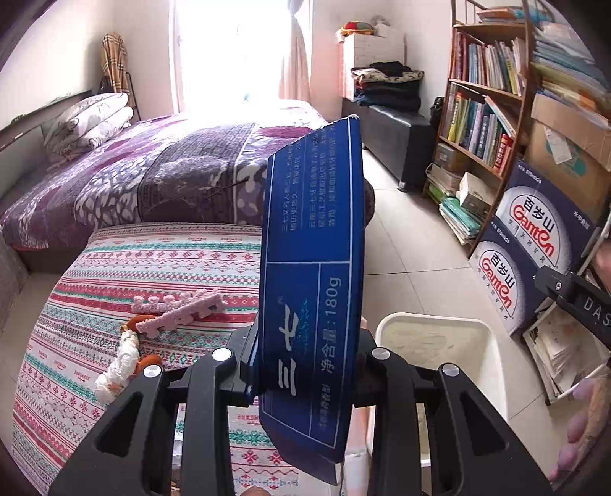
Query: Of the spot at pixel 318,100 and the spot at pixel 104,257, which sits deeper in the scene?
Result: The spot at pixel 318,100 is more distant.
Query: So how far away from us is the spot at pixel 404,147 in this picture? Roughly is fine.
Result: That's 101 centimetres.
Query: Ranking the spot at pixel 320,79 and the spot at pixel 265,237 by distance from the camera, which comes out farther?
Result: the spot at pixel 320,79
Query: How far into the scene is the spot at pixel 109,155, counting from the camera? Roughly is fine.
Result: Around 75 centimetres.
Query: How long would a straight line from the spot at pixel 320,79 to the spot at pixel 466,422 be? Roughly is fine.
Result: Estimated: 256 centimetres.
